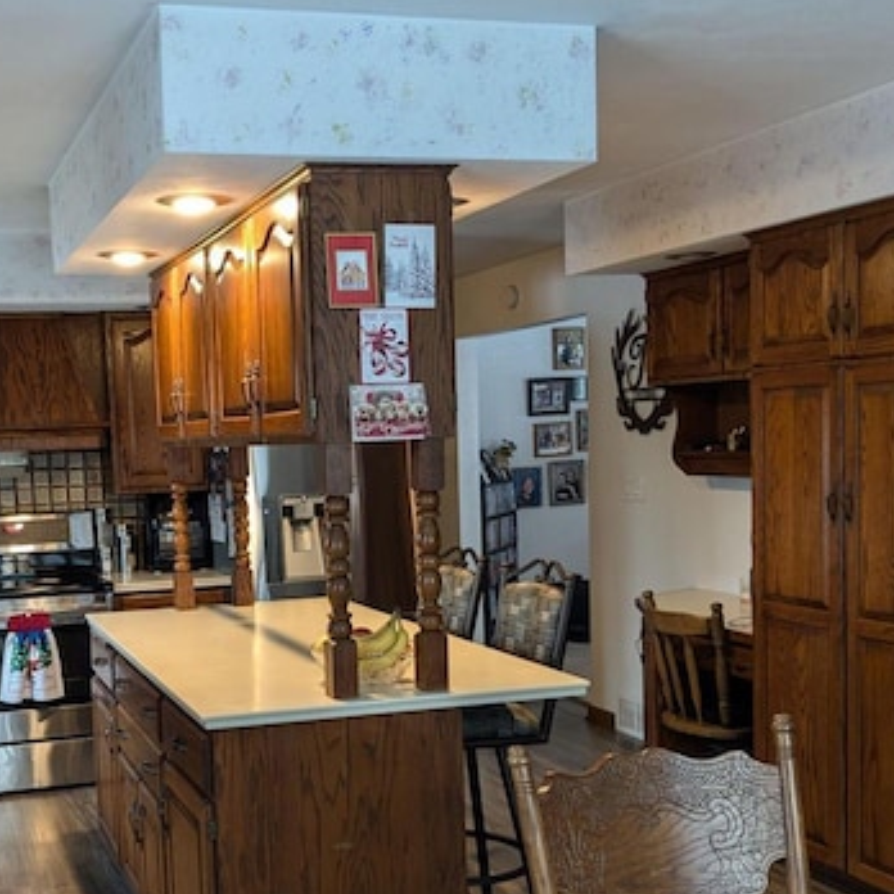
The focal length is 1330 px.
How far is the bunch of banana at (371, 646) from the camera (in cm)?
339.5
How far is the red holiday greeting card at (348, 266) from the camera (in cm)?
313.5
